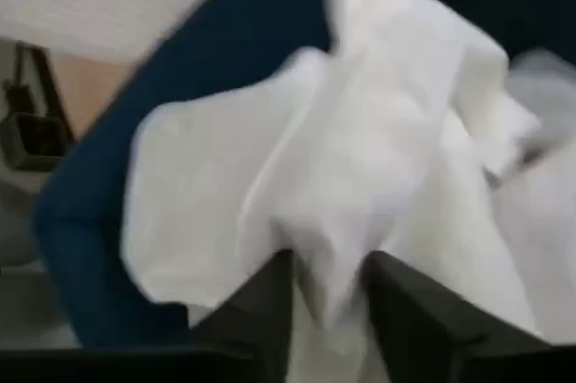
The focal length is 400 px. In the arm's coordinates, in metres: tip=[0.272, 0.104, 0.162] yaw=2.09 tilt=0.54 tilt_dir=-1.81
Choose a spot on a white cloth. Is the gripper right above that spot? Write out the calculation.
White cloth: at (327, 289)
Spot straight below the gripper: (334, 268)
Gap right in the picture ≈ 0.000 m
Gap up in the picture ≈ -0.004 m
Picture right, in the arm's axes = (cos(yaw), sin(yaw)) = (cos(2.09), sin(2.09)) = (-0.496, 0.868)
Picture up, in the arm's axes = (-sin(yaw), cos(yaw)) = (-0.868, -0.496)
Move = gap right * picture right + gap up * picture up = 0.000 * (-0.496, 0.868) + (-0.004) * (-0.868, -0.496) = (0.003, 0.002) m
New position = tip + move = (0.272, 0.104) + (0.003, 0.002) = (0.275, 0.106) m
Length of the move = sqrt(0.003^2 + 0.002^2) = 0.004 m
Lined up (within 0.02 m)? 0.004 < 0.02, so yes
